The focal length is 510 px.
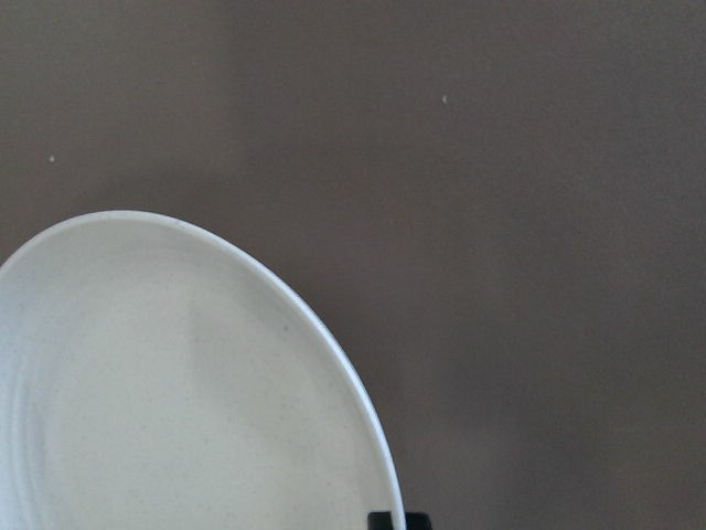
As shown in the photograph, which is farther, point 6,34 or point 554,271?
point 6,34

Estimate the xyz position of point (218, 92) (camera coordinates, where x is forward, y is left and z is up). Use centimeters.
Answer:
(21.0, 5.6, 7.0)

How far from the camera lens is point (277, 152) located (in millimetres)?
203

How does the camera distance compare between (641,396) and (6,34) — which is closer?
(641,396)

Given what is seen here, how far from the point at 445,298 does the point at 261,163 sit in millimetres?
90

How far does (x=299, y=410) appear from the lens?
0.18 metres

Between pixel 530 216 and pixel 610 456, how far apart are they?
0.09 m

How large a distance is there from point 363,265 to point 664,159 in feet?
0.35

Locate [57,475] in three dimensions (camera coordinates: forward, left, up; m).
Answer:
(0.225, 0.131, -0.094)

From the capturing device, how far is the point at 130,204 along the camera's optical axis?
230 mm

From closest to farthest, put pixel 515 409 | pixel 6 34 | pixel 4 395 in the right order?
pixel 515 409, pixel 4 395, pixel 6 34

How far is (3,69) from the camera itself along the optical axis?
0.25 m

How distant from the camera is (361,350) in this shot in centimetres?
19.9

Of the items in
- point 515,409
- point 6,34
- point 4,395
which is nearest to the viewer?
point 515,409

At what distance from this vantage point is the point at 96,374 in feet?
0.70

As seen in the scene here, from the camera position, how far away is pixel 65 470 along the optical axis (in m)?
0.22

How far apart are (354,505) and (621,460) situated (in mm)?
91

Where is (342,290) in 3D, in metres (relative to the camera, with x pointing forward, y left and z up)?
(0.199, 0.005, -0.011)

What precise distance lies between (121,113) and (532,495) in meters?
0.23

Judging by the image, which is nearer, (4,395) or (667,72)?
(667,72)

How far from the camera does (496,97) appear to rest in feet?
0.57

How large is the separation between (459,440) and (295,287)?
86 millimetres

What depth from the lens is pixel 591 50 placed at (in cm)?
16.3
